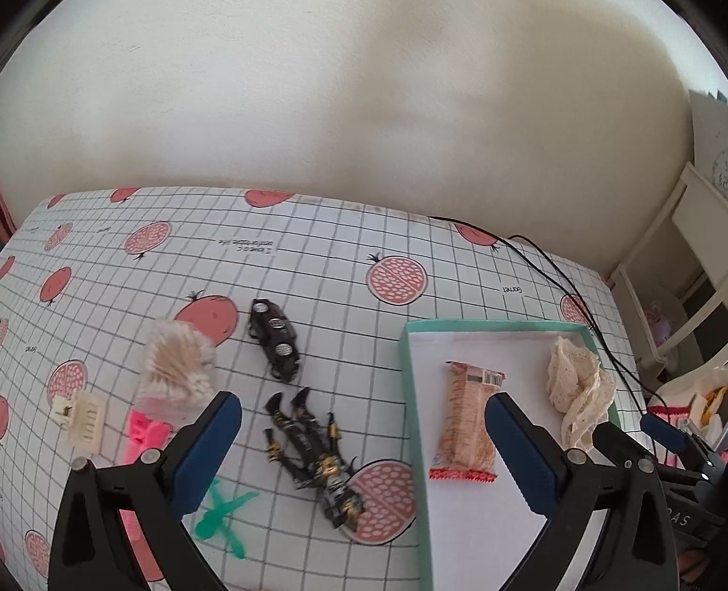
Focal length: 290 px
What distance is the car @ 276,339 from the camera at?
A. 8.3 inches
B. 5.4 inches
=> A
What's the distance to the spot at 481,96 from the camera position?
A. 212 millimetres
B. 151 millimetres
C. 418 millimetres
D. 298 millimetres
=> D
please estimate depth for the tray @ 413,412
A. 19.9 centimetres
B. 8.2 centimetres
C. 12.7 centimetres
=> A
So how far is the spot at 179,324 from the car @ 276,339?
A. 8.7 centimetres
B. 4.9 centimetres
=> A
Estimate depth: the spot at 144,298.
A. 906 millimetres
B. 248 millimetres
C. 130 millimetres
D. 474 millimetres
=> B
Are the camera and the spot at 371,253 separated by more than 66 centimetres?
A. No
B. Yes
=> A
